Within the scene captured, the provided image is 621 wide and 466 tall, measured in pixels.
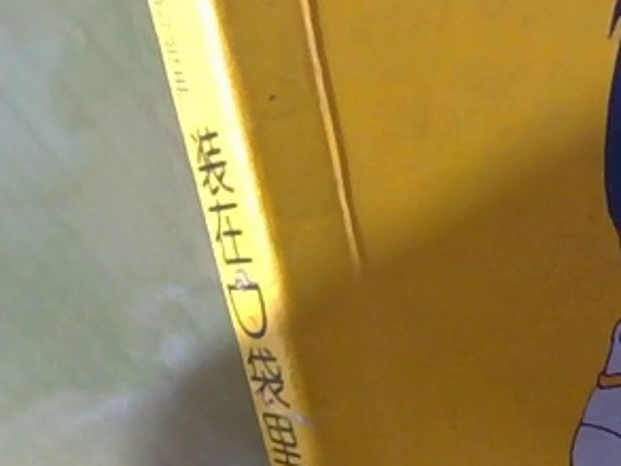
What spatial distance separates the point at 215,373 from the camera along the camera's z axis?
90 millimetres

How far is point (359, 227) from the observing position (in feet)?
0.252

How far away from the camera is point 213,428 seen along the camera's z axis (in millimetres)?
92

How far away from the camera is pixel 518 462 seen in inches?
3.54

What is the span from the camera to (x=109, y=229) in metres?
0.083

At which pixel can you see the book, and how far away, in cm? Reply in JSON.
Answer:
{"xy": [588, 164], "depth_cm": 8.6}

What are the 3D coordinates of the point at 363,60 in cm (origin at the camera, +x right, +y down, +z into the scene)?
(0.5, -1.5, 7.3)

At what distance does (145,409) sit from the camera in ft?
0.291

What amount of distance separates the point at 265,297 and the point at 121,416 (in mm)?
23

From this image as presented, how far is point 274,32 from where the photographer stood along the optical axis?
69mm

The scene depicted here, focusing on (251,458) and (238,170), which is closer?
(238,170)

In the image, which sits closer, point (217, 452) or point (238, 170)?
point (238, 170)

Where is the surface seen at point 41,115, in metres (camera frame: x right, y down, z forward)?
(-0.024, -0.010, 0.078)

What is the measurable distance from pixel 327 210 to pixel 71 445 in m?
0.037

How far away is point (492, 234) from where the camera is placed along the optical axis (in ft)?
0.272
